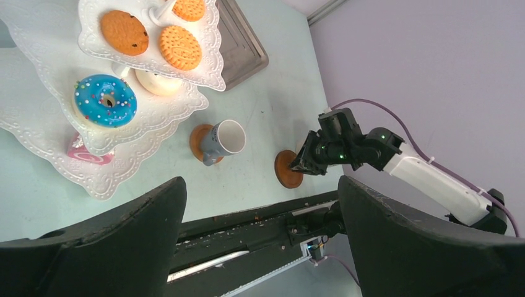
Query: Does the three-tier stand at 38,132 lie left or right of the jaws?
Result: left
Query: How far in front of the tool tip does the three-tier stand at 38,132 sit along the approach axis, ignoring sideways offset? I need it in centimeters.
Result: 17.8
